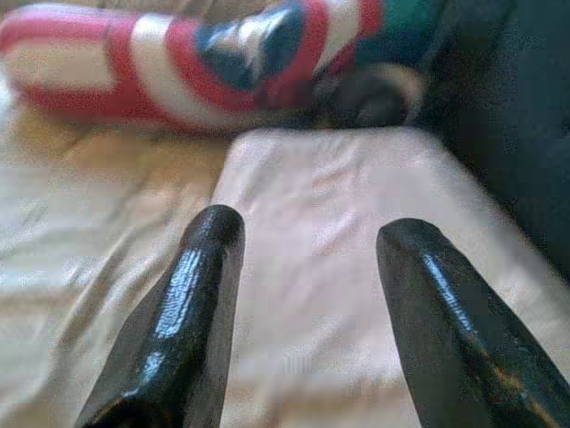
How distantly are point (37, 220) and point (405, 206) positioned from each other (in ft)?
1.646

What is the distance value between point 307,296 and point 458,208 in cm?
21.7

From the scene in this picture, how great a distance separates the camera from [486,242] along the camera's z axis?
1.226 feet

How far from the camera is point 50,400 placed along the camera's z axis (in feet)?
1.104

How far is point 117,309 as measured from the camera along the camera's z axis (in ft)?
1.390

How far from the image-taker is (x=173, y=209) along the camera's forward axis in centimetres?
58.4

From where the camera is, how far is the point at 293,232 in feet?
1.347

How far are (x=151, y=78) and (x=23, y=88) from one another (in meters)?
0.254

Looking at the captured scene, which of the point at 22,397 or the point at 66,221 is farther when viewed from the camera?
the point at 66,221

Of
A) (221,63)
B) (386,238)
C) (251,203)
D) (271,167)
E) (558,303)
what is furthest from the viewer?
(221,63)

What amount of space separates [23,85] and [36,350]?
1.754 feet

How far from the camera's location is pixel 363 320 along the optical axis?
31.0cm

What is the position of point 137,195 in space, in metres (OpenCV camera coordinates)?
(-0.239, -0.030, 0.606)

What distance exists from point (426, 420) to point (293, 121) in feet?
2.426

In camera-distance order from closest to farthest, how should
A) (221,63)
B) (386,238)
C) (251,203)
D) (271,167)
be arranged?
(386,238), (251,203), (271,167), (221,63)

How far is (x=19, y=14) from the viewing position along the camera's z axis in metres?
0.686

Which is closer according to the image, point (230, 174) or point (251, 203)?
point (251, 203)

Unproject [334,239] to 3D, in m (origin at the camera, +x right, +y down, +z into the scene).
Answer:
(0.054, 0.027, 0.401)

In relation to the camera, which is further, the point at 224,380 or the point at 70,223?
the point at 70,223

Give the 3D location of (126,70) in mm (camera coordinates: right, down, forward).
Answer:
(-275, -249, 646)

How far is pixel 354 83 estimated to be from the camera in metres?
0.675

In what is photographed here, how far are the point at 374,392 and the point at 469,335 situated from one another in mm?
224

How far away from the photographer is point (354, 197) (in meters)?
0.469
